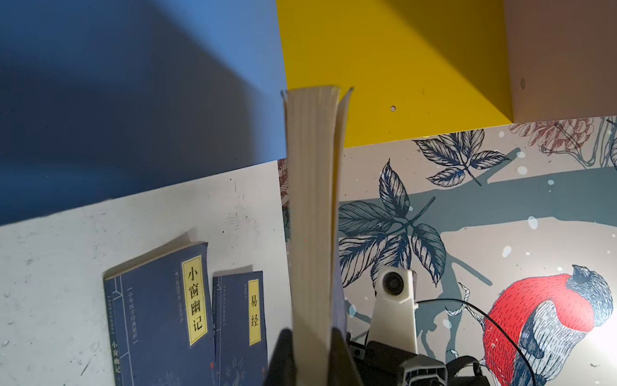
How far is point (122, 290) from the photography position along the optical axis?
0.284 metres

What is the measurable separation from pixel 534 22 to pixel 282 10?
26.5cm

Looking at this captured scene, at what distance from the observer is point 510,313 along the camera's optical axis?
2.179 feet

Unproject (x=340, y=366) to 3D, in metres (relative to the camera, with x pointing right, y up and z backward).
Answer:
(0.008, -0.040, -0.079)

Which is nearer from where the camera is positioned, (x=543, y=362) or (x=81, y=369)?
(x=81, y=369)

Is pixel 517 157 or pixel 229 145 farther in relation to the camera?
pixel 517 157

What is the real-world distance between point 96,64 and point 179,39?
0.212 ft

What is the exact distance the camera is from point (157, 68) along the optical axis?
157 millimetres

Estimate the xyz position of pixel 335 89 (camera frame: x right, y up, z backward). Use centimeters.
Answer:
(0.6, 2.3, -6.9)

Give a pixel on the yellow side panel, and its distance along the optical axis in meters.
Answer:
(392, 39), 0.337 meters

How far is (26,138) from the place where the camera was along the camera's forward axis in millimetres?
97

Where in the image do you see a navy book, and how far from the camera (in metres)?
(313, 186), 0.074 metres

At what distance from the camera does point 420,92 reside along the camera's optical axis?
340 millimetres

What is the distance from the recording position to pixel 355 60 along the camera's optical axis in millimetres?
350

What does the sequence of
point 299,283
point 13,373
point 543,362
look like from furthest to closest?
1. point 543,362
2. point 13,373
3. point 299,283

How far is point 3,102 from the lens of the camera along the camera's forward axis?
0.092m

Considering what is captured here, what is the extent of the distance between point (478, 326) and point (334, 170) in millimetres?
763

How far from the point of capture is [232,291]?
18.39 inches

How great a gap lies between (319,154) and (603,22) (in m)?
0.231
